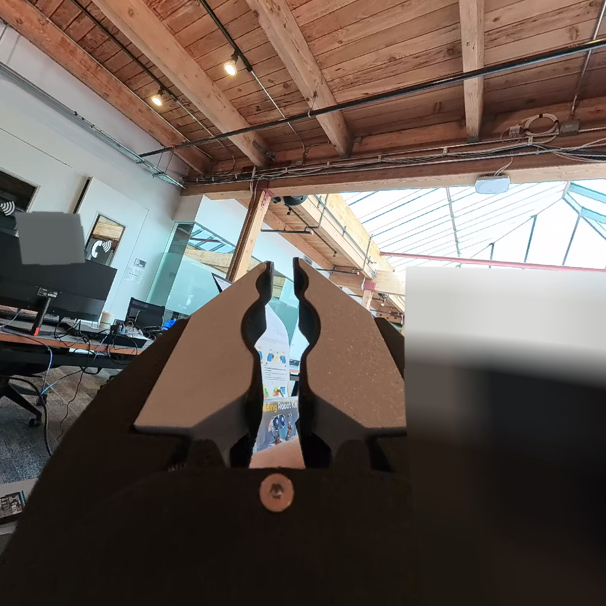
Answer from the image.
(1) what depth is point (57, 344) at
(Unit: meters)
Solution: Close to 1.349 meters.
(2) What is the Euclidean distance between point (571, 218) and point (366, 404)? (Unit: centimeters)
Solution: That's roughly 693.4 centimeters.
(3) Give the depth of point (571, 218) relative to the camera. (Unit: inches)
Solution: About 202.9 inches from the camera.
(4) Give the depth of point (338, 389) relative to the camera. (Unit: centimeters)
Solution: 7.4 centimeters.
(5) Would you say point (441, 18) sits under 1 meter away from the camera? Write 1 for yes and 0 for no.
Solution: 0
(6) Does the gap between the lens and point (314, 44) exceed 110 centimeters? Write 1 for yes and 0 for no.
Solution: 1
